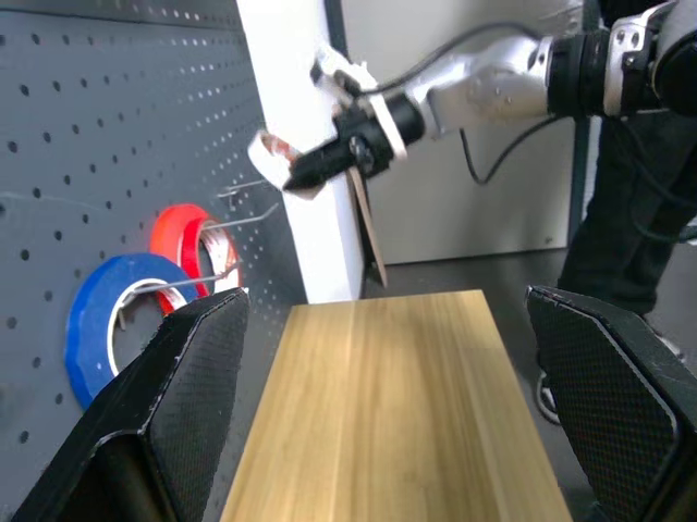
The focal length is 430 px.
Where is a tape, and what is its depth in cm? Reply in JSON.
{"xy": [90, 364], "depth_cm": 23.0}
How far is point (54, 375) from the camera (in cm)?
22.5
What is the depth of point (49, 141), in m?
0.237
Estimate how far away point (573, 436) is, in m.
0.083
